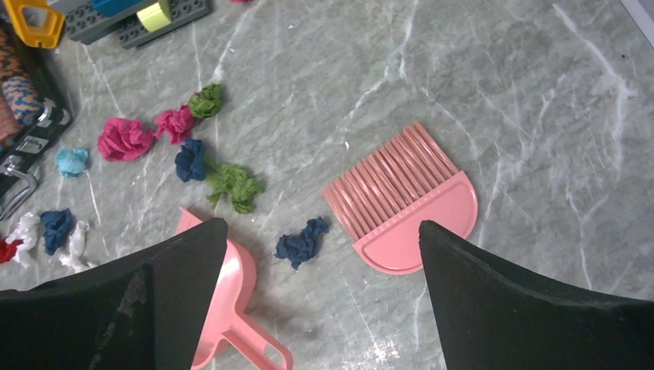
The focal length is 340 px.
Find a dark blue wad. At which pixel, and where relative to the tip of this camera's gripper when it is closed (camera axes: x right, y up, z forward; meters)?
(302,241), offset (-0.024, -0.038, 0.175)

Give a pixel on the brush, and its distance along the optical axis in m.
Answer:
(408, 204), 0.310 m

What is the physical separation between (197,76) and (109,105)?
14.3cm

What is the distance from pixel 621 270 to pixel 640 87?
148mm

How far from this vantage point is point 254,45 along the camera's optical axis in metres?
0.384

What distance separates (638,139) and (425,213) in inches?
6.95

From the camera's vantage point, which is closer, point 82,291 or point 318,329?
point 82,291

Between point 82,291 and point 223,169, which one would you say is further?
point 223,169

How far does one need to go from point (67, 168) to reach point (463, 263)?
0.508 m

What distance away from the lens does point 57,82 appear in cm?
48.1

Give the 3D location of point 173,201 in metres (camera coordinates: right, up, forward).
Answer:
(-0.190, -0.022, 0.397)

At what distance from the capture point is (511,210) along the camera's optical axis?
28.7 centimetres

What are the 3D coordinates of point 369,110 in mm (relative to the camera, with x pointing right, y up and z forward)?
(37, 73, 335)

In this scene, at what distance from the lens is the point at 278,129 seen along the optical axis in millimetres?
364

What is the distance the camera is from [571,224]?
0.273 metres

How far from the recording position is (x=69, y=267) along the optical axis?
43.7 centimetres

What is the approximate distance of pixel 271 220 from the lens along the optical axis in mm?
355

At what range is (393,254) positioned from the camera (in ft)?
1.013

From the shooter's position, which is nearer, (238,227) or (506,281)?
(506,281)
